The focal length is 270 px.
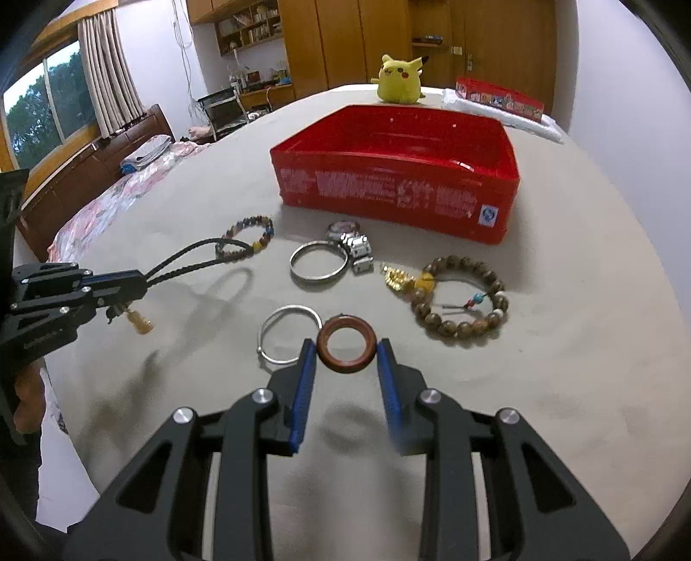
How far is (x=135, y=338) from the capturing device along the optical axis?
0.187 m

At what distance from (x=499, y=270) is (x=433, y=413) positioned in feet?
0.562

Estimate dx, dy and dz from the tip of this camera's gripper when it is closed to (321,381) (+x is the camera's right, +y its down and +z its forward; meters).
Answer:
(-0.017, 0.024, 0.025)

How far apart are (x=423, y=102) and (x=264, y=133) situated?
0.488m

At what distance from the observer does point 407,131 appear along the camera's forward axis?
1.212ft

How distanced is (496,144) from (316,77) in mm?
2272

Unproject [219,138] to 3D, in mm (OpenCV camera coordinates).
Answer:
(-1244, -1418, 2090)

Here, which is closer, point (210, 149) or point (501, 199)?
point (501, 199)

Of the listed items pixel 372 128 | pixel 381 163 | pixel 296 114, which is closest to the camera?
pixel 381 163

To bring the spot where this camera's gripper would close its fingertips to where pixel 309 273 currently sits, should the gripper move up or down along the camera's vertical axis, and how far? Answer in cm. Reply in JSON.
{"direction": "up", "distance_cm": 4.5}

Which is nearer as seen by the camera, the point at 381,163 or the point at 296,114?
the point at 381,163

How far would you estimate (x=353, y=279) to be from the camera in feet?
0.681

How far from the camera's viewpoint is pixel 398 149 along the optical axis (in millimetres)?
373

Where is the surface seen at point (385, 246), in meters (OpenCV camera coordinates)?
(0.034, -0.033, 0.230)

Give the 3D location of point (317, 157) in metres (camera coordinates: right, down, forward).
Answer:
(-0.028, -0.119, 0.229)

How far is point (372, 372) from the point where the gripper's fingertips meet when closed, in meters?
0.035

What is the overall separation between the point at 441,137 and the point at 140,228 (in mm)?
503

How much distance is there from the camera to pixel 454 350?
158 mm

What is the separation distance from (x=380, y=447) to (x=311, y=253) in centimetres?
16.6

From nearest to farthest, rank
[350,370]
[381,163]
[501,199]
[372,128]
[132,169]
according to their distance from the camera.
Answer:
[350,370] → [501,199] → [381,163] → [372,128] → [132,169]

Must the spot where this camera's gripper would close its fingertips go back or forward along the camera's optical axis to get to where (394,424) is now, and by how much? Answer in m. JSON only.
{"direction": "back", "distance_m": 0.055}

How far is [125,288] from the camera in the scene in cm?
13.5

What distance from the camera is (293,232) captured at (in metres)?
0.257

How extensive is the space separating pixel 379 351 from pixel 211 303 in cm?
15.9

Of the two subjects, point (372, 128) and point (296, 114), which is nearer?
point (372, 128)

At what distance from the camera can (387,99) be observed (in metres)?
0.628

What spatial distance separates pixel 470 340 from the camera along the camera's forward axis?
0.161 metres
